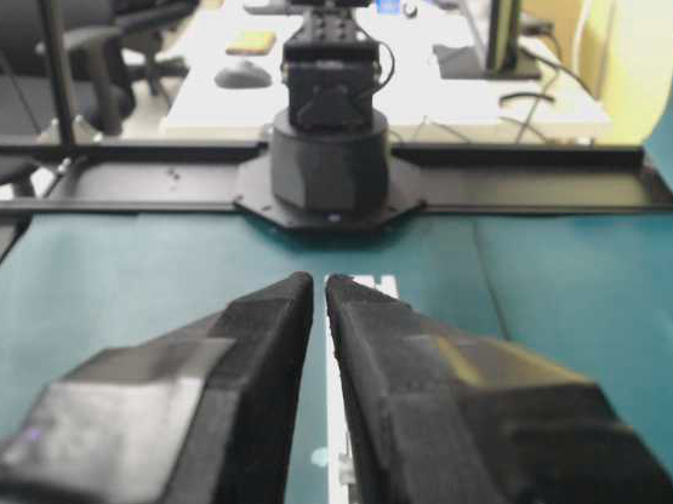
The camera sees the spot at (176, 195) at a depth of 31.0 in.
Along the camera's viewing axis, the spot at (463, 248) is 27.6 in out.
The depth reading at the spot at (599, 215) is 29.6 in.
